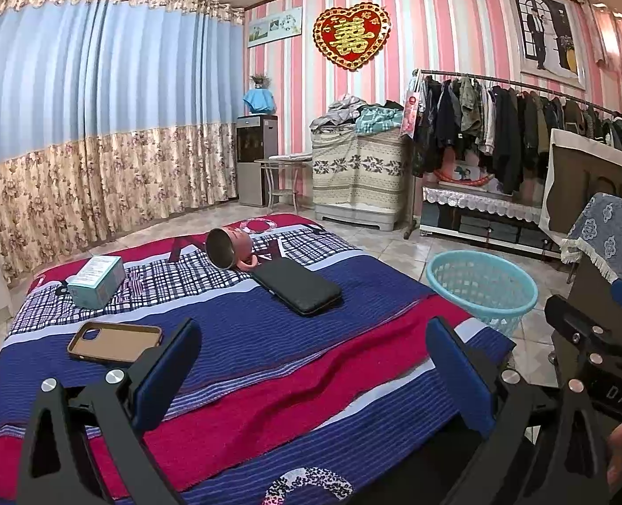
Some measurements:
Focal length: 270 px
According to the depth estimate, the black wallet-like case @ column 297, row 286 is 0.43 m from the camera.
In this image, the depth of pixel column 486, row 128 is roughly 1.50 m.
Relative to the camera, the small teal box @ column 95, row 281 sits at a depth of 0.35 m.
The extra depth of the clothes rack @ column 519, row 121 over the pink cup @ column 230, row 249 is 0.88 m.
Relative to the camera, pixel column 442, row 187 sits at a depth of 2.02 m.
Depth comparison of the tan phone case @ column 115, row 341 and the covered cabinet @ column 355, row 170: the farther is the covered cabinet.
